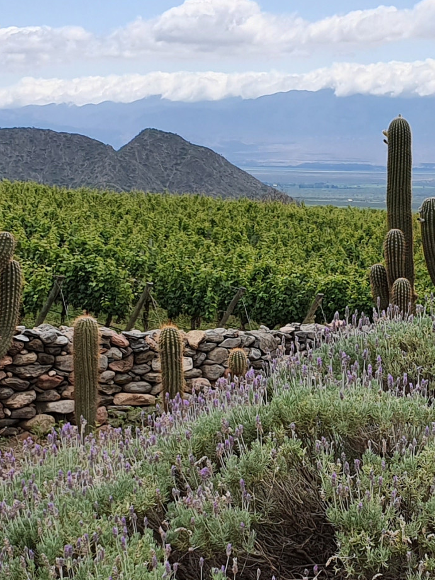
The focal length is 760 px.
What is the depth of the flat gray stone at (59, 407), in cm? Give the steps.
Edge pixels: (44, 406), (74, 406)
Actual size: about 35.8 cm
Apparent size = 74 - 44 = 30 px
Distance = focal length * actual size / apparent size = 760 * 35.8 / 30 = 906.9 cm
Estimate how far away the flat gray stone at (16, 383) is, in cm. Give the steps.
Edge pixels: (2, 380), (28, 387)
Actual size: about 31.7 cm
Apparent size = sqrt((28 - 2)^2 + (387 - 380)^2) = 27 px
Distance = focal length * actual size / apparent size = 760 * 31.7 / 27 = 892.3 cm
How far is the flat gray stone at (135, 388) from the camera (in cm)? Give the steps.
Edge pixels: (123, 387), (152, 387)
Actual size: about 36.4 cm
Apparent size = 152 - 123 = 29 px
Distance = focal length * actual size / apparent size = 760 * 36.4 / 29 = 953.9 cm
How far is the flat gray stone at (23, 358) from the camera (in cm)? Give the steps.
Edge pixels: (13, 360), (37, 357)
Actual size: about 27.8 cm
Apparent size = sqrt((37 - 13)^2 + (360 - 357)^2) = 24 px
Distance = focal length * actual size / apparent size = 760 * 27.8 / 24 = 880.3 cm
